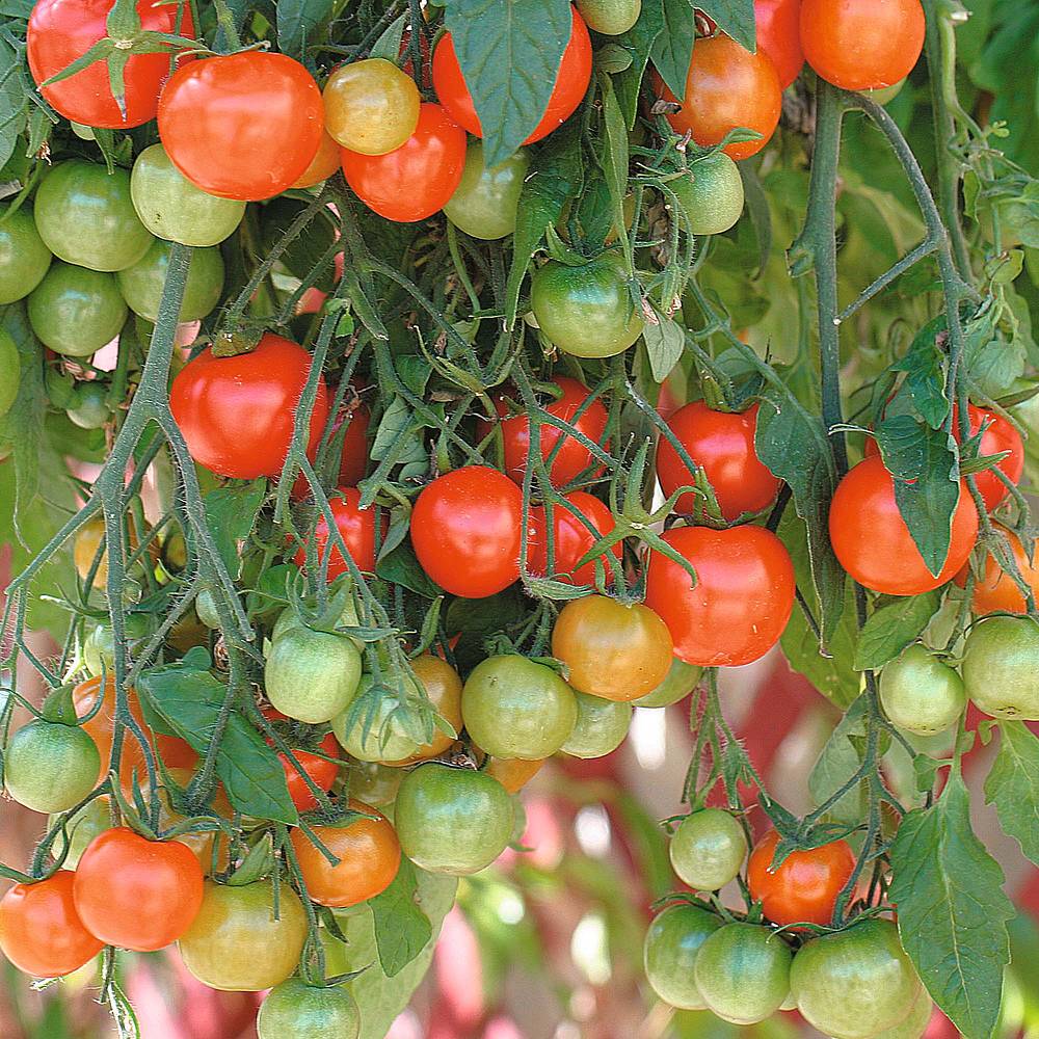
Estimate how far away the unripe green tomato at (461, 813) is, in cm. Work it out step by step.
Edges: (393, 819), (515, 819)
True span ≈ 2.6 cm
Span in pixels = 515 − 393 = 122 px
Focal length ≈ 4060 px
Depth = focal length × true span / span in pixels = 4060 × 2.6 / 122 = 86.5 cm
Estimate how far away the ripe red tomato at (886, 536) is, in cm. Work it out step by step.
Edges: (829, 525), (979, 525)
True span ≈ 3.2 cm
Span in pixels = 979 − 829 = 150 px
Depth = focal length × true span / span in pixels = 4060 × 3.2 / 150 = 86.6 cm
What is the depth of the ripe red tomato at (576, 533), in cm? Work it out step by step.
Edges: (578, 490), (578, 586)
True span ≈ 2.0 cm
Span in pixels = 586 − 490 = 96 px
Depth = focal length × true span / span in pixels = 4060 × 2.0 / 96 = 84.6 cm
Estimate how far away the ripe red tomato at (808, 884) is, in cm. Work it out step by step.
Edges: (746, 867), (855, 867)
True span ≈ 2.4 cm
Span in pixels = 855 − 746 = 109 px
Depth = focal length × true span / span in pixels = 4060 × 2.4 / 109 = 89.4 cm
